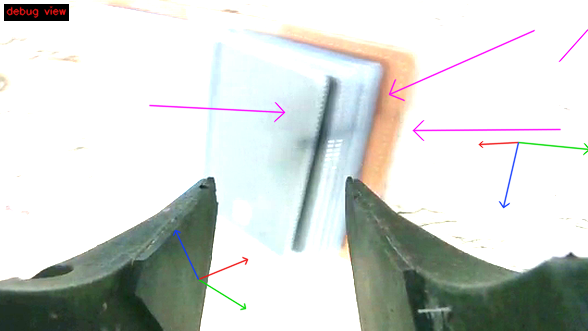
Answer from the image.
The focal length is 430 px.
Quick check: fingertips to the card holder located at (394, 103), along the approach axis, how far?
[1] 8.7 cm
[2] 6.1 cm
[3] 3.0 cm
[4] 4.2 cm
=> [4]
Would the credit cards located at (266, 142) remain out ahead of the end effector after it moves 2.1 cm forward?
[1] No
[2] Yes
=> [2]
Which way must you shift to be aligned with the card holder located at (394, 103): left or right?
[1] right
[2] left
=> [1]
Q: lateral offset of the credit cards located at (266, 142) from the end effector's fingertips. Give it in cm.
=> left by 0.7 cm
